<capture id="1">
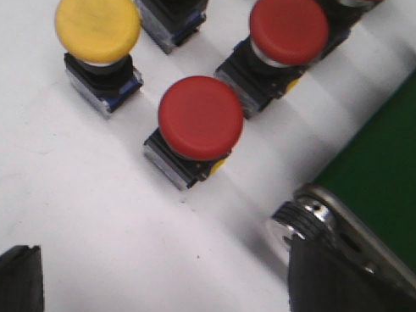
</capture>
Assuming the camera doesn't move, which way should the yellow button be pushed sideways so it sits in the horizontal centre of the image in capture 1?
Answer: right
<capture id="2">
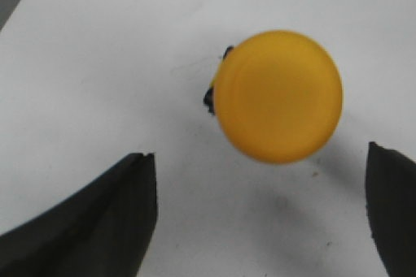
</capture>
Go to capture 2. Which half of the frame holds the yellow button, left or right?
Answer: right
